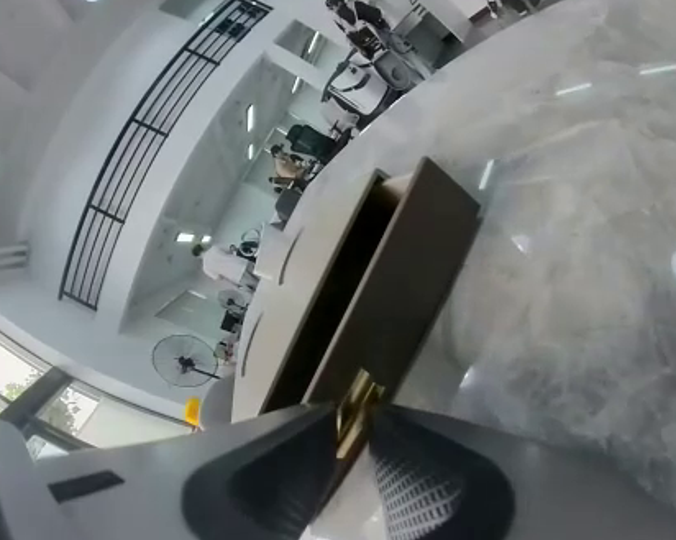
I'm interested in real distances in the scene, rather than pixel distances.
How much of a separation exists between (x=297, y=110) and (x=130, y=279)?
532.3 cm

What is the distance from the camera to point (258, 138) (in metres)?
5.628

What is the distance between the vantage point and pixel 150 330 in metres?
3.644

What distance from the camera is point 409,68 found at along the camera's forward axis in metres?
2.130

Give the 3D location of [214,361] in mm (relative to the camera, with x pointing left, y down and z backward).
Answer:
(1537, 1109, -2788)

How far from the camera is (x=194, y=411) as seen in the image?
2.441m

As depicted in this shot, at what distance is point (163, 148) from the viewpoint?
306.1cm

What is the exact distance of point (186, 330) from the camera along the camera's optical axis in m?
4.484

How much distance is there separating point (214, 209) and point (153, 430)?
4.738 m

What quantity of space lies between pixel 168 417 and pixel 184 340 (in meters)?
1.039

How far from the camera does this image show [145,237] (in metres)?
3.144

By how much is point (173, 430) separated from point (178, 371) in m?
0.873

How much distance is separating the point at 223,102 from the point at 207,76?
25.20 inches

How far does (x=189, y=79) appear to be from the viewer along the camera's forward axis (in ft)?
10.126

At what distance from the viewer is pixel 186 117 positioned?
3.079 metres

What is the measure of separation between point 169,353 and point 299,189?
2.552m

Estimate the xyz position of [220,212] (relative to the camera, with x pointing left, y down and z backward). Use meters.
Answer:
(2.809, -1.380, -5.642)

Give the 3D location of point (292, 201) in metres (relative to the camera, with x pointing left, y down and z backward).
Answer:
(0.563, -0.854, -3.017)
